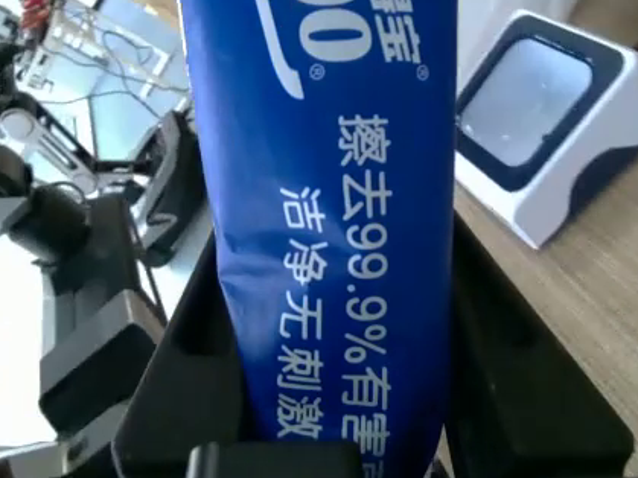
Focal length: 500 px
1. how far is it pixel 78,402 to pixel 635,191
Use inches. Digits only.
19.2
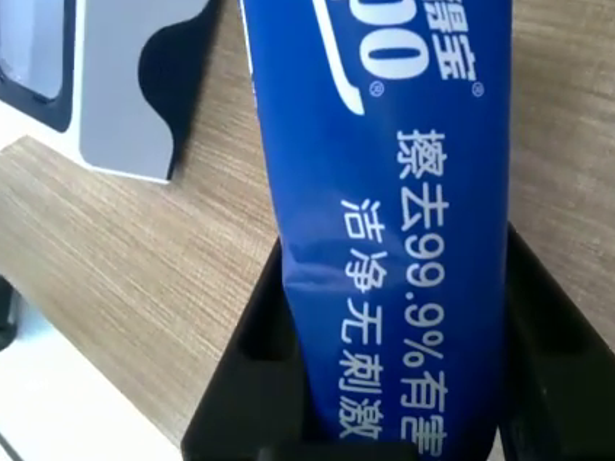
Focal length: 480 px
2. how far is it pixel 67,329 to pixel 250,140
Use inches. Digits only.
7.4
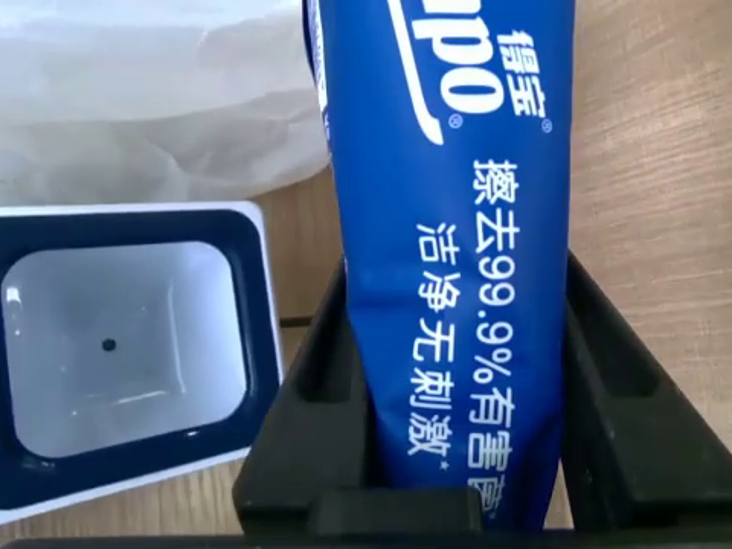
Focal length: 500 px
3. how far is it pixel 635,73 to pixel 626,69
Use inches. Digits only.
0.3
